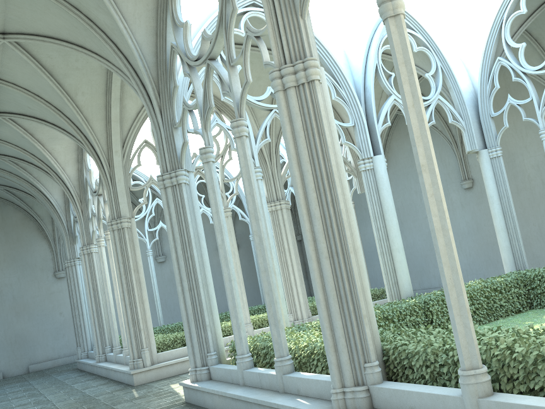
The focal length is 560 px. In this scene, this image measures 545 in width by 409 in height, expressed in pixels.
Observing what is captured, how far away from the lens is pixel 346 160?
18021mm

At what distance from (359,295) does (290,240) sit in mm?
10428

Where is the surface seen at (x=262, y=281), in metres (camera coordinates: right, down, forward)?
(-0.13, 1.03, 7.45)

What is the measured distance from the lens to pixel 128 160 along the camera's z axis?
14.8 meters

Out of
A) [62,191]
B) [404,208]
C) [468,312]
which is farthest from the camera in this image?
[404,208]

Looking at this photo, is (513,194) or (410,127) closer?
(410,127)

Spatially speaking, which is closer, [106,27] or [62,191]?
[106,27]

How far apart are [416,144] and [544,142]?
31.9 ft

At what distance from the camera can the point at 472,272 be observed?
67.4ft

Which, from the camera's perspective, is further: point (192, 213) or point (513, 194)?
point (513, 194)

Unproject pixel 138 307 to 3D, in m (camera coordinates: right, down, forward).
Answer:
(-3.29, 2.53, 13.78)

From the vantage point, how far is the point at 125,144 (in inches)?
568

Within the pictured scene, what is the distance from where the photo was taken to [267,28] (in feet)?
20.7

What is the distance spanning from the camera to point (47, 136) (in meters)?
17.1

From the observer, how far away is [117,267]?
14043 millimetres

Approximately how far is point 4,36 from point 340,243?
9.36 metres

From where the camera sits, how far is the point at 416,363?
548 cm

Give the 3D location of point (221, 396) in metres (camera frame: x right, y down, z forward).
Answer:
(-0.76, 2.89, 8.38)

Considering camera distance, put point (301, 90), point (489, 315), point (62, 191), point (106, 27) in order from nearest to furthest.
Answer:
1. point (301, 90)
2. point (106, 27)
3. point (489, 315)
4. point (62, 191)

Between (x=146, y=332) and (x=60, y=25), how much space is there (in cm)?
728

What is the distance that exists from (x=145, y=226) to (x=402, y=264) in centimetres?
1387

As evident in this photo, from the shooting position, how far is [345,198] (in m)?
6.13

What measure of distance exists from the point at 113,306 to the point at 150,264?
6366 mm
